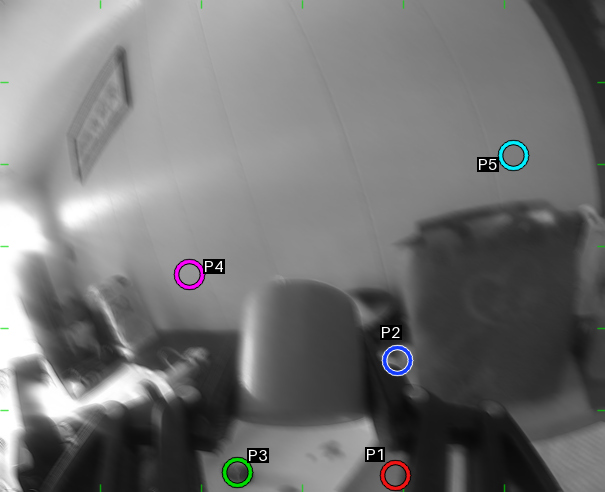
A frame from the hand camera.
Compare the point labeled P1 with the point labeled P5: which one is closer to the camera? point labeled P1
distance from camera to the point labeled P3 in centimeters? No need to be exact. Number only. 31
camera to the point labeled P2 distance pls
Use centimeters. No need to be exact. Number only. 51
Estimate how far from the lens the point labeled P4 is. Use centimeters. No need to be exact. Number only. 124
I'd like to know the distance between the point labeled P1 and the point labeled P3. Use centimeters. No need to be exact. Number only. 25
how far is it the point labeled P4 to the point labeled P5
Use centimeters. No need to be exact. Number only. 138
